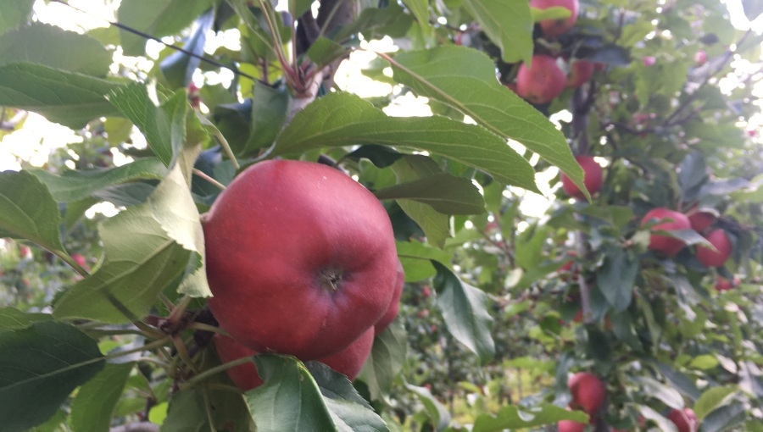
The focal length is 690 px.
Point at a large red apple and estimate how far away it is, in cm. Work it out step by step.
Position in the image: (298, 258)
Edge pixels: (253, 165), (341, 350)
Apparent span = √((341 − 253)² + (350 − 165)²) = 205 px
Real span ≈ 7.8 cm
Depth = focal length × real span / apparent span = 690 × 7.8 / 205 = 26.3 cm
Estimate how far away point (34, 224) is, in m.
0.27
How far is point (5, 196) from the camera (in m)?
0.25
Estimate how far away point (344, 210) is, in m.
0.27
